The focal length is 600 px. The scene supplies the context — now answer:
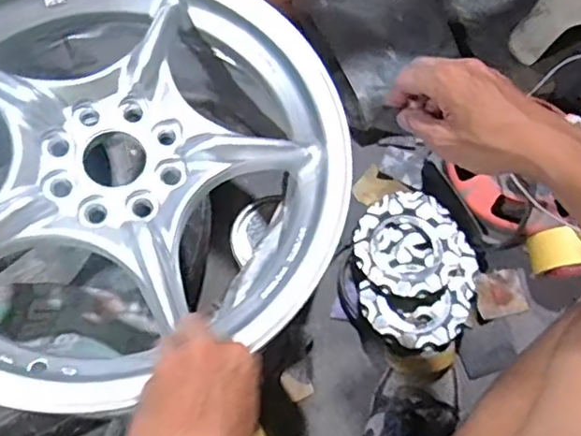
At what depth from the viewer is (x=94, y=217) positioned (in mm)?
533

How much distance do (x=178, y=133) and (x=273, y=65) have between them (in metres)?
0.12

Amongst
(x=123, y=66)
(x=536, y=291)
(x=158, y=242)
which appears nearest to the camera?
(x=158, y=242)

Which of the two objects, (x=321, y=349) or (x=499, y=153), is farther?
(x=321, y=349)

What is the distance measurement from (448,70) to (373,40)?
1.372 ft

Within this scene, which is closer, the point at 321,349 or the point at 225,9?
the point at 225,9

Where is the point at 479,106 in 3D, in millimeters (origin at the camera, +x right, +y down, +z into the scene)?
(134, -79, 417)

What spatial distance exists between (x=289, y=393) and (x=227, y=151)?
1.197 feet

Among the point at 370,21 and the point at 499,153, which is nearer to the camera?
the point at 499,153

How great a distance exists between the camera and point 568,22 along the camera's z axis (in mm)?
830

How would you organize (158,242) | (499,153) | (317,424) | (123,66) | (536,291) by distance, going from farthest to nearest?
1. (536,291)
2. (317,424)
3. (123,66)
4. (158,242)
5. (499,153)

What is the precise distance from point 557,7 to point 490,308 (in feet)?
1.44

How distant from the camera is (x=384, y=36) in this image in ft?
2.70

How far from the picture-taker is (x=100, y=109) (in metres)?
0.55

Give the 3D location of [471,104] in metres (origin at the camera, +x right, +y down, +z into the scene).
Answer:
(0.128, -0.081, 0.420)

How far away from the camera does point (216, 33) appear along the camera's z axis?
0.60 meters

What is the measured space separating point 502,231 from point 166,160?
46.4cm

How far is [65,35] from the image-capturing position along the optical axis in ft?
2.01

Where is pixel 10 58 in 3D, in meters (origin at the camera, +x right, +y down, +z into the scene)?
(-0.269, -0.154, 0.584)

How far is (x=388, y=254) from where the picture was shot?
0.81 m

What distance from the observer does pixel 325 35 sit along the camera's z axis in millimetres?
875

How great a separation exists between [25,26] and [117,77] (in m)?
0.11

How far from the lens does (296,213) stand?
0.57 meters
